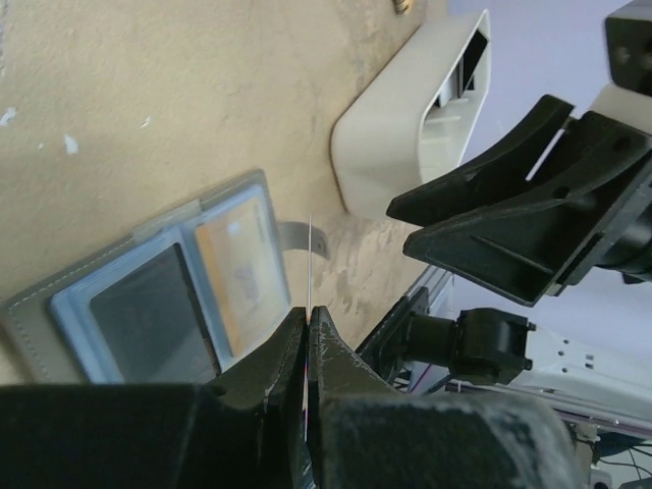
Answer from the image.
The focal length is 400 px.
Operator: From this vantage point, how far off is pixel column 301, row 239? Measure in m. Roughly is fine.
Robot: 0.31 m
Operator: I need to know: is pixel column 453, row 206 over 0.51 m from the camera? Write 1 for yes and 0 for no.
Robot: 0
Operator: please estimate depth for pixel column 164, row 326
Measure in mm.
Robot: 185 mm
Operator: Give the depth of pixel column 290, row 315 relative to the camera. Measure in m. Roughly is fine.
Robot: 0.13 m
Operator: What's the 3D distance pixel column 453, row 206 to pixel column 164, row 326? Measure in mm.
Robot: 181 mm
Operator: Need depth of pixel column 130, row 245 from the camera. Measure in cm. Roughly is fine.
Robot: 18 cm
